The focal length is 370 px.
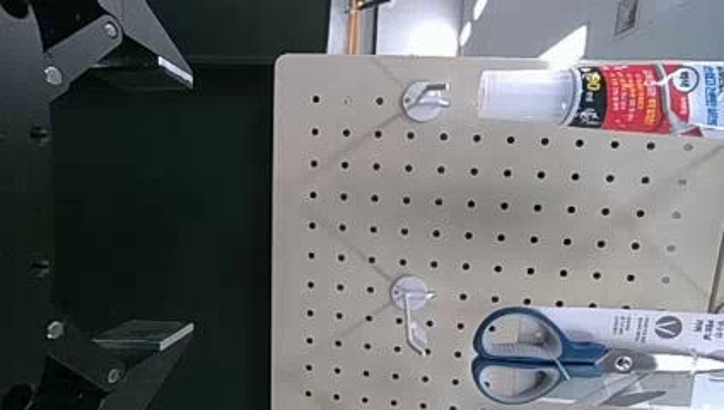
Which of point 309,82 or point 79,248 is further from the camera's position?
point 79,248

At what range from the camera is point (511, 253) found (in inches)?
13.19

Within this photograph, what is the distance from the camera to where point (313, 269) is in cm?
35.5

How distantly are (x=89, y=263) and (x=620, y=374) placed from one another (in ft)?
1.743

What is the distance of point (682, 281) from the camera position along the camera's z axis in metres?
0.325

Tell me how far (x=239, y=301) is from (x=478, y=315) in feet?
0.787

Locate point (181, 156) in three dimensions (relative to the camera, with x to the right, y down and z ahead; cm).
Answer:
(-18.3, -5.3, 37.0)

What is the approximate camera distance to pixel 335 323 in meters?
0.360

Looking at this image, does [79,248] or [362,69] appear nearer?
[362,69]

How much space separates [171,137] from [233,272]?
0.149m

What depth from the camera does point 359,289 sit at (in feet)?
1.157

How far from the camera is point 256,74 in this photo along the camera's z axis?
0.351 metres

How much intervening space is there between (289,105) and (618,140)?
290 mm

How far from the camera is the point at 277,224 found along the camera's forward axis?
353mm

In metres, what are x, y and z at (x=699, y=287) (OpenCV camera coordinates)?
(0.295, 0.069, 0.325)

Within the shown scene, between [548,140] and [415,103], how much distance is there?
0.120 metres

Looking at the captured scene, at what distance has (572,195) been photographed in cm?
32.4

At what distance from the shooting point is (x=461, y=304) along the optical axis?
34.5cm

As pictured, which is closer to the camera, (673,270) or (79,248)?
(673,270)

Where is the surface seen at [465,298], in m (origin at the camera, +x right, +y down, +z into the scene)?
(0.094, 0.083, 0.344)

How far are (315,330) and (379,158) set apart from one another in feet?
0.587
